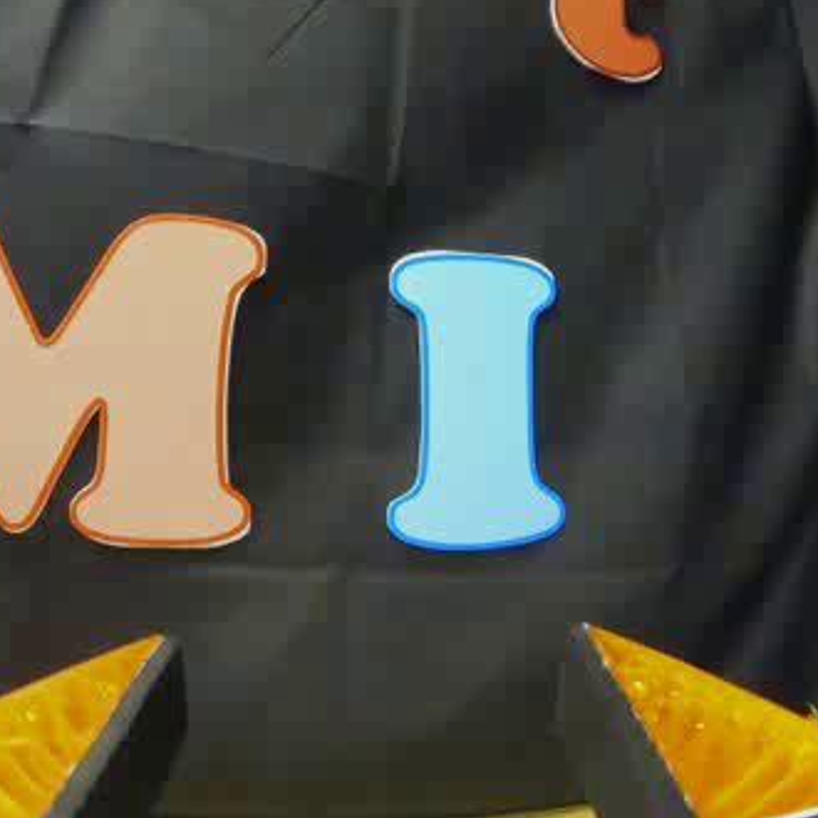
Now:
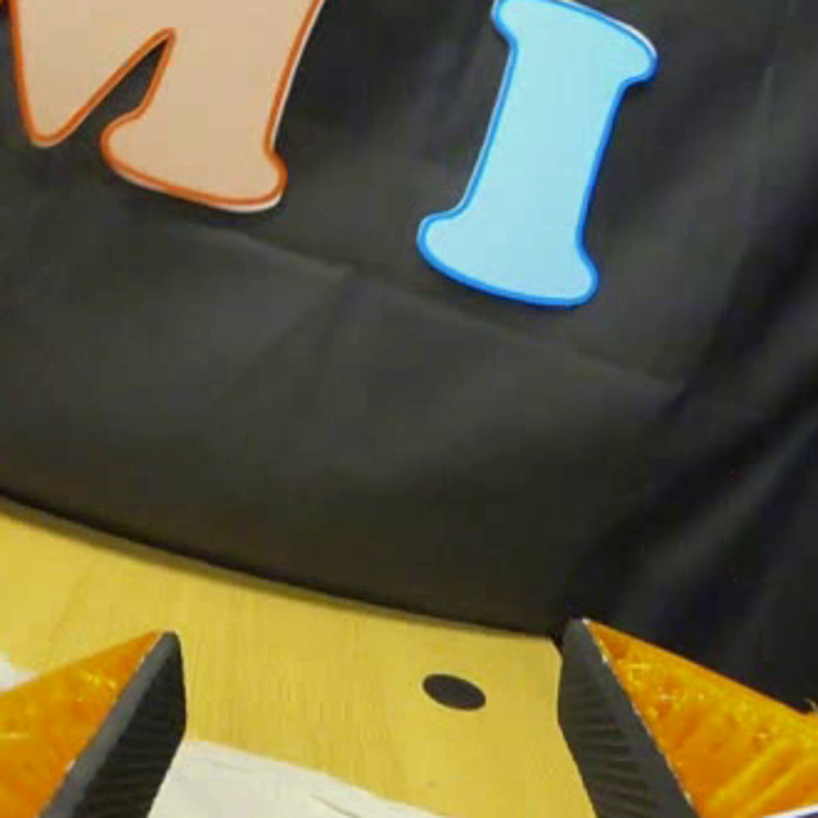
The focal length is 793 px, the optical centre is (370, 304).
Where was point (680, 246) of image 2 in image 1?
[629, 443]
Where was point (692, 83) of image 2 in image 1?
[593, 285]
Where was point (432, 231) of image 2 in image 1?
[399, 514]
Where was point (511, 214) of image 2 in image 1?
[467, 475]
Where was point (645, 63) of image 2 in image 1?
[545, 287]
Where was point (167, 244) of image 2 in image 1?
[159, 587]
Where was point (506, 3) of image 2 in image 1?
[401, 275]
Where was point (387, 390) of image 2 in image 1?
[410, 659]
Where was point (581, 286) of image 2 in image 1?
[551, 515]
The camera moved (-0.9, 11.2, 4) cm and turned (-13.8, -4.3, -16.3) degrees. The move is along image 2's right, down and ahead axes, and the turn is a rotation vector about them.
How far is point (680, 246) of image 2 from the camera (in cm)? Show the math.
Same point in image 1: (629, 443)
Lens distortion: too large to triangulate
Estimated depth ~ 69.9 cm
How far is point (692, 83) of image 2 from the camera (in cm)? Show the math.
Same point in image 1: (593, 285)
Lens distortion: too large to triangulate
Estimated depth ~ 68.8 cm
